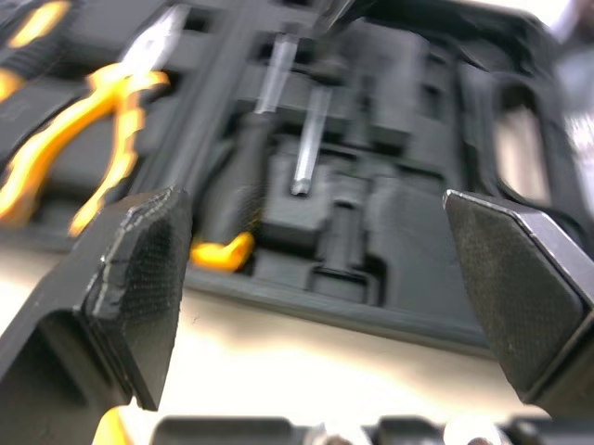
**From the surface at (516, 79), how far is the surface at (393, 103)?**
95 millimeters

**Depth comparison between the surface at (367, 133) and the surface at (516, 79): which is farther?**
The surface at (516, 79)

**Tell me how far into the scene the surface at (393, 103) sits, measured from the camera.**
225 millimeters

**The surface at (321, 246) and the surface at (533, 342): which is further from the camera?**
The surface at (321, 246)

